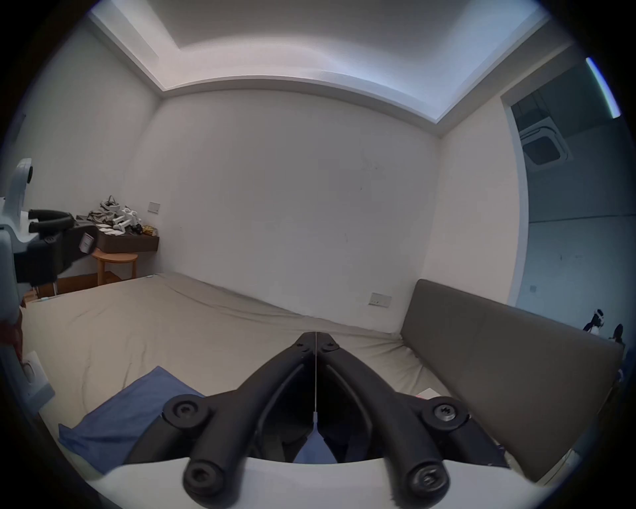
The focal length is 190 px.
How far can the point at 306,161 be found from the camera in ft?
4.389

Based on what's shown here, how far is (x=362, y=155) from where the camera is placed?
4.404 feet

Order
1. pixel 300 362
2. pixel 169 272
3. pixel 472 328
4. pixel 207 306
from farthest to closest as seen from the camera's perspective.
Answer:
pixel 169 272, pixel 207 306, pixel 472 328, pixel 300 362

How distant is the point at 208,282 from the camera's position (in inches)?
53.81

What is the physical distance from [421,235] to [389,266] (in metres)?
0.378

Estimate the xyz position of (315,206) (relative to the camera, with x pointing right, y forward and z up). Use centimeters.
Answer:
(-1.9, 135.5, 35.6)

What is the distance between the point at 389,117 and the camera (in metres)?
1.331

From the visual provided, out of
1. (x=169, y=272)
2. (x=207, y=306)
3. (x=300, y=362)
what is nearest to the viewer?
(x=300, y=362)

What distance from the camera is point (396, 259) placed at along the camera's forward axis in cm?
138.0

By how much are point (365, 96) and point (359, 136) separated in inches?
15.49

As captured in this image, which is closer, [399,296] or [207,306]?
[207,306]

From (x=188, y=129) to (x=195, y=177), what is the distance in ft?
1.979

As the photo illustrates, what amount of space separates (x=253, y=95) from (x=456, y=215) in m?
2.028

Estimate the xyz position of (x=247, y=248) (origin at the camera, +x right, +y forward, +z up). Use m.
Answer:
(-0.537, 1.360, 0.047)

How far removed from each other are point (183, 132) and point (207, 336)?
1.896 meters

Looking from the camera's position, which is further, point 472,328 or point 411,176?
point 411,176

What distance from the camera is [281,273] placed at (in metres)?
1.371

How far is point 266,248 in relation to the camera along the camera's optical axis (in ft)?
4.469

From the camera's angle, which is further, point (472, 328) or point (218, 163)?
point (218, 163)

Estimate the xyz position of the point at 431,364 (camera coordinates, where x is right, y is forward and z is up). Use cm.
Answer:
(66.9, 85.7, -65.0)

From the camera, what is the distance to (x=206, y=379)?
0.479 metres

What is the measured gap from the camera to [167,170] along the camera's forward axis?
130.7 centimetres

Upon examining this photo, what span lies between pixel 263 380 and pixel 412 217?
1.565m
